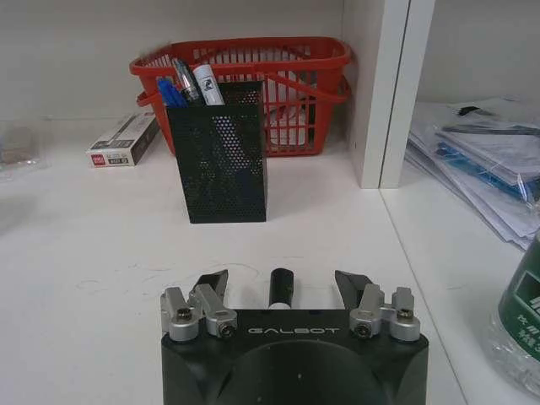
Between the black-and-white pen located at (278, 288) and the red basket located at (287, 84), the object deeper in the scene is the red basket.
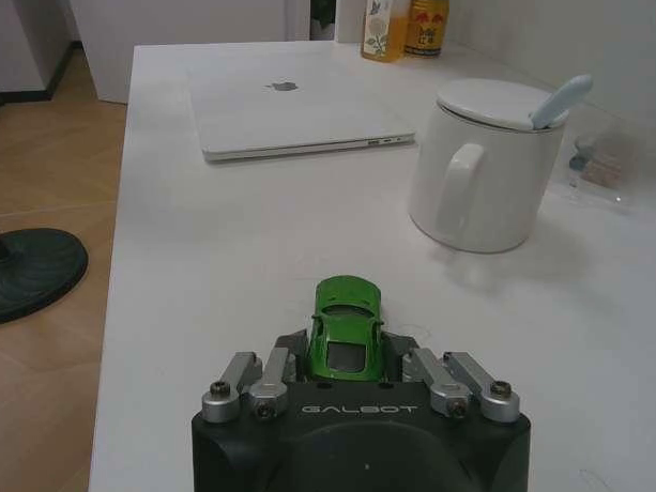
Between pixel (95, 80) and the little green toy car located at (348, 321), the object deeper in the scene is pixel (95, 80).
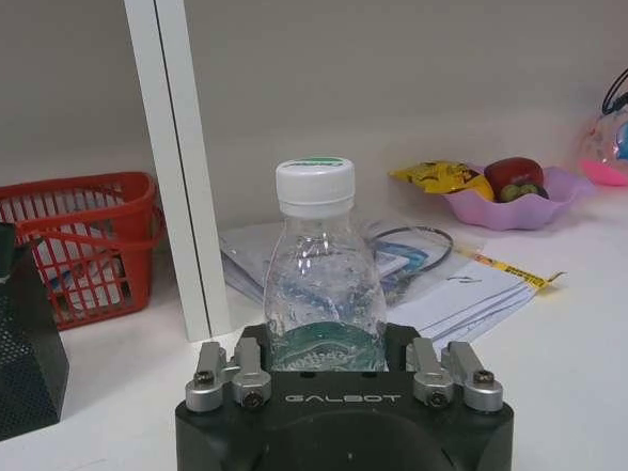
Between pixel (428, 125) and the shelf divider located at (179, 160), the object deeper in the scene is pixel (428, 125).
